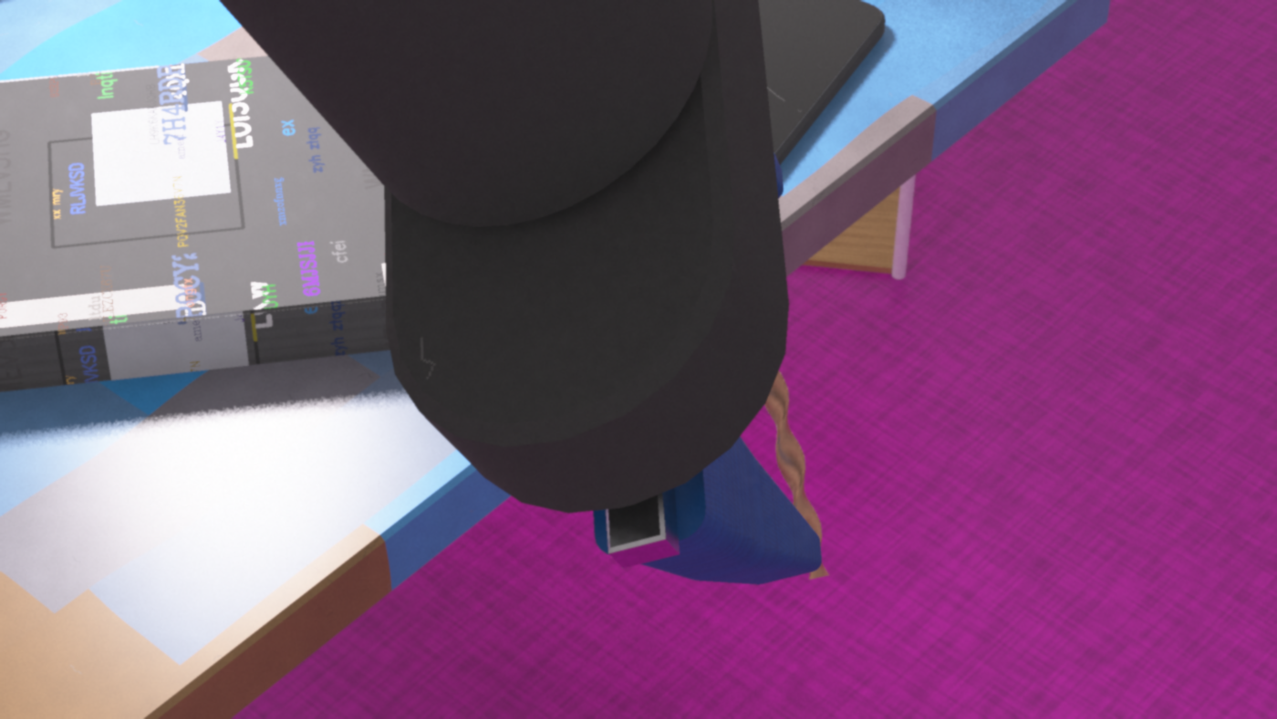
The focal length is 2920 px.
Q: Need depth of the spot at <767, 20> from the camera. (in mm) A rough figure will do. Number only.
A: 1150
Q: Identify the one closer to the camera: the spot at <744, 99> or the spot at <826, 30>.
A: spot at <744, 99>
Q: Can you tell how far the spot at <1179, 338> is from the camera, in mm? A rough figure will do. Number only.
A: 2398
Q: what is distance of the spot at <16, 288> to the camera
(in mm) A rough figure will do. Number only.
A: 1010
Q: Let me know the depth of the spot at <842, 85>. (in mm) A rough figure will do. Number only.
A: 1131
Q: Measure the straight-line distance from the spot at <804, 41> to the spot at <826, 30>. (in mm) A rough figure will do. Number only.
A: 12
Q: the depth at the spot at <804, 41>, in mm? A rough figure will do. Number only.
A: 1141
